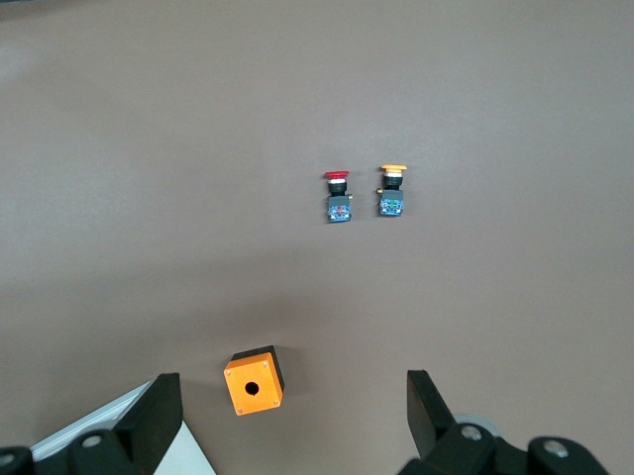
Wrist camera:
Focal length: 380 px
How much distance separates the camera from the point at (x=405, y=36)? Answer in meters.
around 0.581 meters
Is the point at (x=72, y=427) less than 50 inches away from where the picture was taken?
yes
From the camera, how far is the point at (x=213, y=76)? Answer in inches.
around 23.6 inches
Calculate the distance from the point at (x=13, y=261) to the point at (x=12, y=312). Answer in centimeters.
around 8.9 centimeters
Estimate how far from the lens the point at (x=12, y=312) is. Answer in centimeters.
around 65.6 centimeters
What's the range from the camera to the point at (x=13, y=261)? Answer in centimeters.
around 64.5 centimeters
